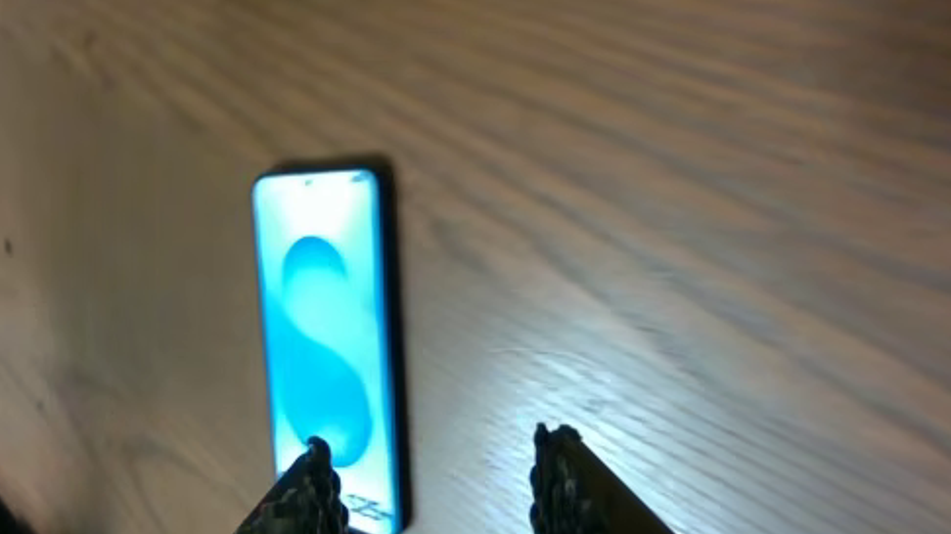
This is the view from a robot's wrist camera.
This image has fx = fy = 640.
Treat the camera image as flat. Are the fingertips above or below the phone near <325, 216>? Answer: In the camera image, the fingertips are below the phone near <325, 216>.
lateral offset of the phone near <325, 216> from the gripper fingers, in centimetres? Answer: To line the gripper up with the phone near <325, 216>, it needs to move 3.9 centimetres left.
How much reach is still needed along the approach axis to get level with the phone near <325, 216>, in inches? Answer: Along the gripper's pointing direction, the phone near <325, 216> lies ahead of the fingertips by 6.9 inches.
